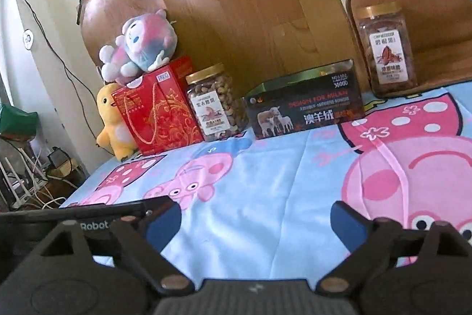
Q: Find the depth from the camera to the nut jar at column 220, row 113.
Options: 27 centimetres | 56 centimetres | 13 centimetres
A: 56 centimetres
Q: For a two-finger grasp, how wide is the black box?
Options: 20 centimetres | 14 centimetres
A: 20 centimetres
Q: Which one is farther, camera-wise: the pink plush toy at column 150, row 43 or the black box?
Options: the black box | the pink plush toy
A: the pink plush toy
